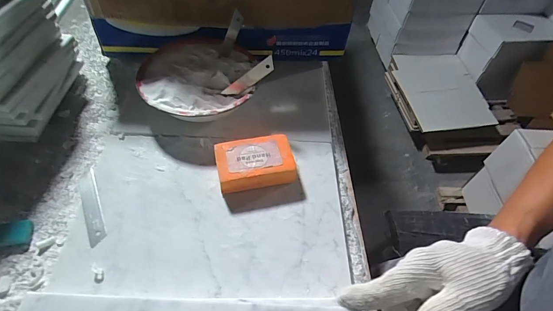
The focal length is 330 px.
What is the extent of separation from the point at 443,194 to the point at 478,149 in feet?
1.095

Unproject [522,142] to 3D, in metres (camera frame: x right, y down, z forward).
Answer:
(0.732, -0.038, 0.974)

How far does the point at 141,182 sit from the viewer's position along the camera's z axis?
15.73 inches

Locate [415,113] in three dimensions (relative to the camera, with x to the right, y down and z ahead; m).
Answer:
(0.612, -0.186, 1.442)

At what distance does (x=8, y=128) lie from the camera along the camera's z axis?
1.400 ft

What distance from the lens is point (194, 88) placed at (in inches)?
17.63

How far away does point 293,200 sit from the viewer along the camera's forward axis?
395mm

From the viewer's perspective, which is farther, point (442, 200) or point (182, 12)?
point (442, 200)

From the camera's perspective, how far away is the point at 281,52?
0.553m

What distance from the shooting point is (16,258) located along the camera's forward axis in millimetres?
348

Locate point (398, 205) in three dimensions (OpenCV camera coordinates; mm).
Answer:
(476, 195, 1275)

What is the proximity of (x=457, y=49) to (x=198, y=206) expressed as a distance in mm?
1688

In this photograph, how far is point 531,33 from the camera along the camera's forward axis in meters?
1.474

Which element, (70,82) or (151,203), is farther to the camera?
(70,82)

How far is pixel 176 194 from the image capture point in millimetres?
391

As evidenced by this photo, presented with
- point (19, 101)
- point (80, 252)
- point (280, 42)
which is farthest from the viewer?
point (280, 42)

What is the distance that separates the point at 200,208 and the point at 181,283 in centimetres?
8.7

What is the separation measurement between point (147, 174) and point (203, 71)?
164mm

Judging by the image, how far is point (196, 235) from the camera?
0.361m

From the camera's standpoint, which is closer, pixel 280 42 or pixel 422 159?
pixel 280 42

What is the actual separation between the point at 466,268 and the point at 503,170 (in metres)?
0.915

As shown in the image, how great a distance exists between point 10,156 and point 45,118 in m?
0.064

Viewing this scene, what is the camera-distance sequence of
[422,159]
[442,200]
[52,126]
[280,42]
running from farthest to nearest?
1. [422,159]
2. [442,200]
3. [280,42]
4. [52,126]
